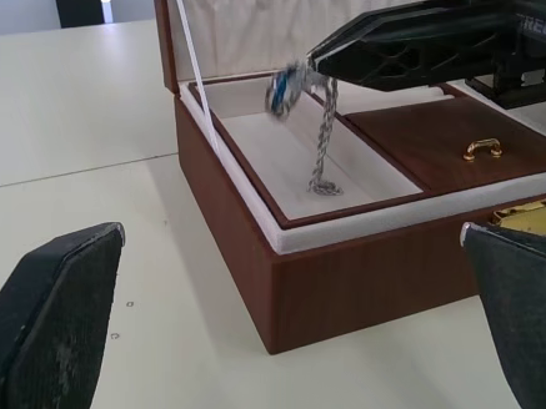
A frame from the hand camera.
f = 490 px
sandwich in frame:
No
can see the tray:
Yes
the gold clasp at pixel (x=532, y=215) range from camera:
20.6 cm
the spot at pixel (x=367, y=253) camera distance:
18.9 cm
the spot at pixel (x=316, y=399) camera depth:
18.3 cm
